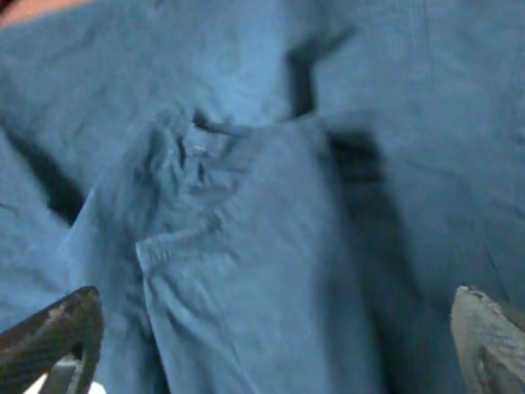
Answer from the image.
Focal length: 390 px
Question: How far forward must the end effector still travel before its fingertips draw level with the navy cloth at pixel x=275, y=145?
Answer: Approximately 12.3 centimeters

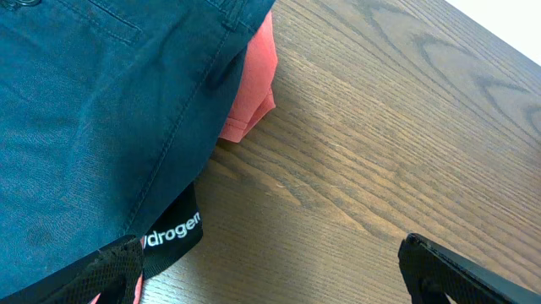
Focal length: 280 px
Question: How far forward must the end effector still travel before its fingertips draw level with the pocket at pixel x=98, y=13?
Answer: Approximately 13.5 centimeters

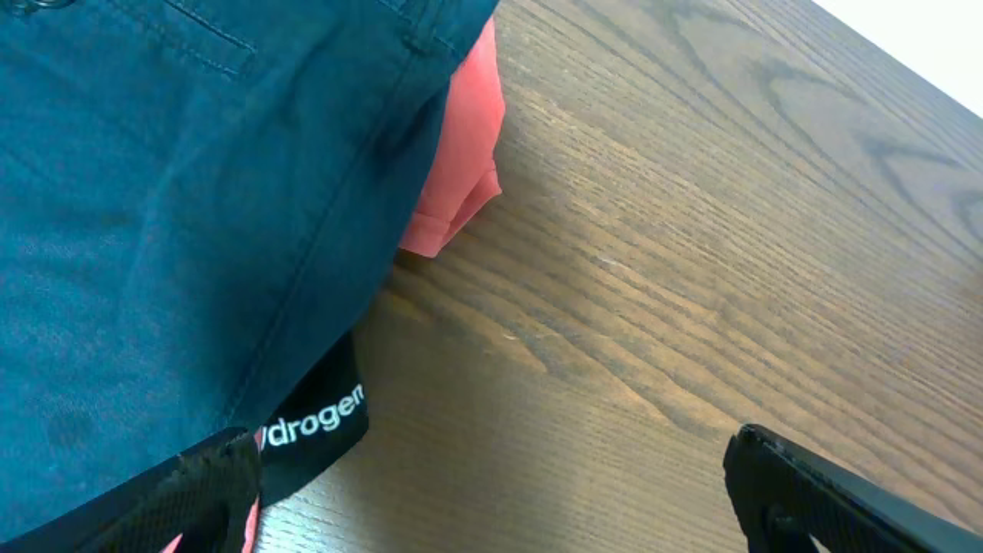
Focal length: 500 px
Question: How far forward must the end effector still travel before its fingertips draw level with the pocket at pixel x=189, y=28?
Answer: Approximately 13.4 centimeters

